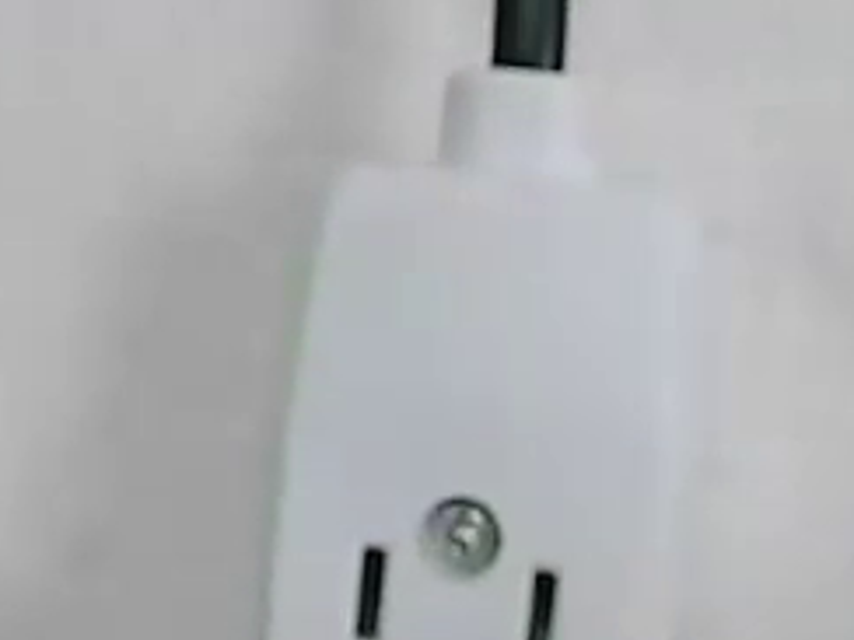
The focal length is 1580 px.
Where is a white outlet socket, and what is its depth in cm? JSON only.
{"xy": [481, 445], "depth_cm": 10.6}
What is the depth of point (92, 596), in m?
0.162
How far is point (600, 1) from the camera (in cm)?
13.8
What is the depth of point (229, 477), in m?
0.156
